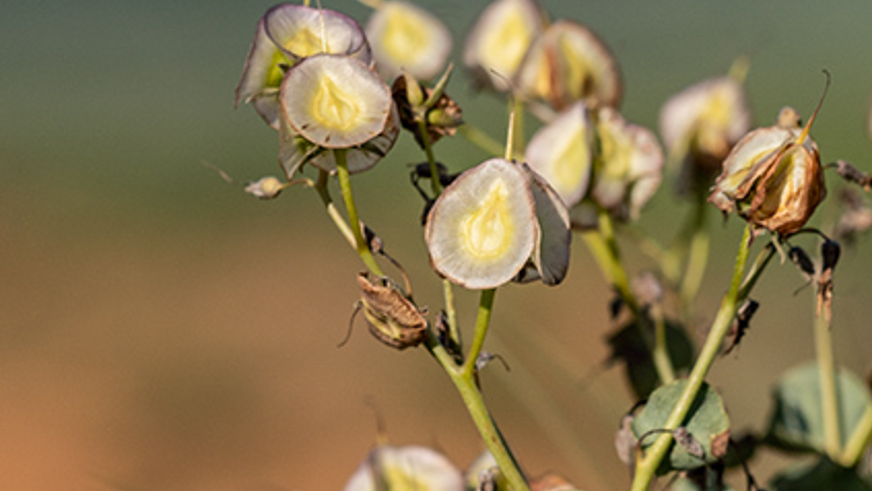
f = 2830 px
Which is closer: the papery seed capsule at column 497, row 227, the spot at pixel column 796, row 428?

The papery seed capsule at column 497, row 227.

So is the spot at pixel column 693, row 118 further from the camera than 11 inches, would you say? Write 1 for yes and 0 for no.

1

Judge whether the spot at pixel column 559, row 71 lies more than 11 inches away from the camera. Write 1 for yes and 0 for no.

1

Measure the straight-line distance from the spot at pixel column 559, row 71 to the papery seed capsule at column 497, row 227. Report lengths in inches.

3.9 inches.

